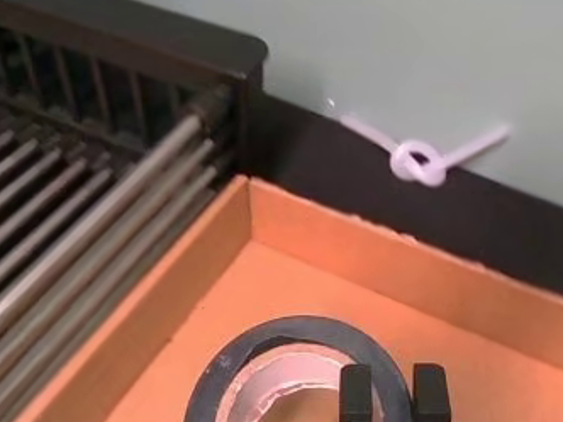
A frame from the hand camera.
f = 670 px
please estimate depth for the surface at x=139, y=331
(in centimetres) It's roughly 26.9 centimetres from the lens.
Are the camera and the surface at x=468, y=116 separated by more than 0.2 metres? yes
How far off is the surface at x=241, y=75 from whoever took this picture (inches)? Looks like 11.0 inches.
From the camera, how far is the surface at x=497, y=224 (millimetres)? Approximately 336 millimetres.
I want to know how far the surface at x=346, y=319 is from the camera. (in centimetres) Close to 29.9 centimetres.
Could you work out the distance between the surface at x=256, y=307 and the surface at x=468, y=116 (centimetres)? Close to 14.8 centimetres.
